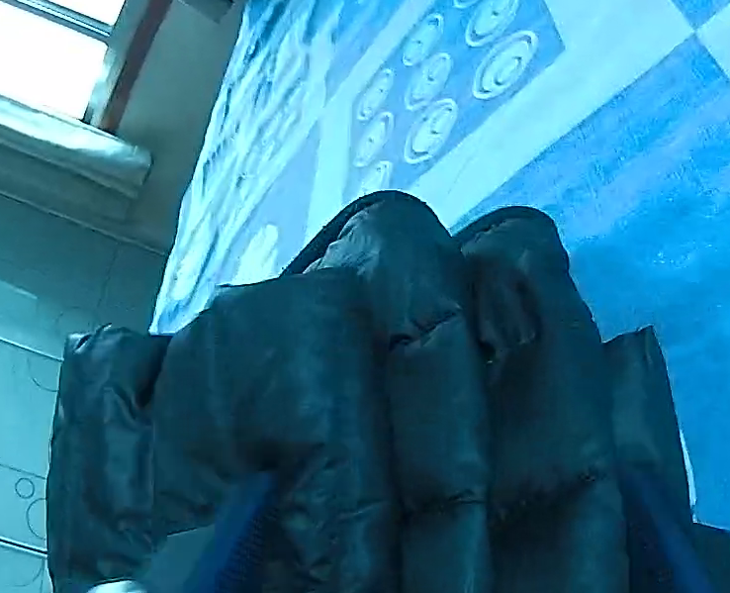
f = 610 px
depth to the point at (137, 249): 2.59 m
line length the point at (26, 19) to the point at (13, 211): 0.82 m
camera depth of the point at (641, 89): 0.16 m
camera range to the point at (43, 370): 2.08 m
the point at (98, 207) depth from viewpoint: 2.36 m
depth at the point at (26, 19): 1.82 m
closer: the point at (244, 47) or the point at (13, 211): the point at (244, 47)
